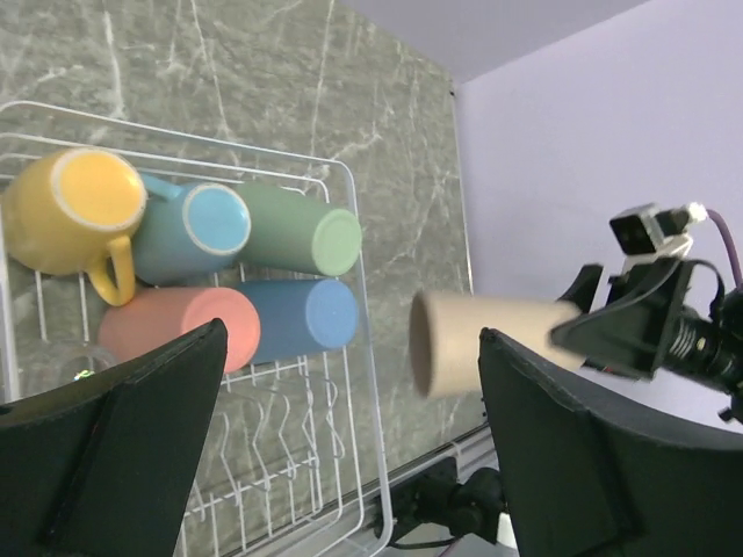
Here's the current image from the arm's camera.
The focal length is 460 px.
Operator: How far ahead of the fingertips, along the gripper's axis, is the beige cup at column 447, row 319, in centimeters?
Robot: The beige cup at column 447, row 319 is 11.0 cm ahead.
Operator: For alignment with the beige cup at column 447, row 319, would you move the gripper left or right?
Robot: Right, I think.
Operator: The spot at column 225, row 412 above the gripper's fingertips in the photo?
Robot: No.
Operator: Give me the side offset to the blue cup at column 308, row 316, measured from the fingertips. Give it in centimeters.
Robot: Maybe 4.6 cm to the left.
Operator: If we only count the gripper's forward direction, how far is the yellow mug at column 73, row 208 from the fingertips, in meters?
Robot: Approx. 0.128 m.
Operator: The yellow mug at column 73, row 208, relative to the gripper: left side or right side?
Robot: Easy: left.
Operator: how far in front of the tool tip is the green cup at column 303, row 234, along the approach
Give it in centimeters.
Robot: Still 18.9 cm.
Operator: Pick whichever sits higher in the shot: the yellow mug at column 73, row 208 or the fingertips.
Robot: In the shot, the yellow mug at column 73, row 208 appears higher than the fingertips.
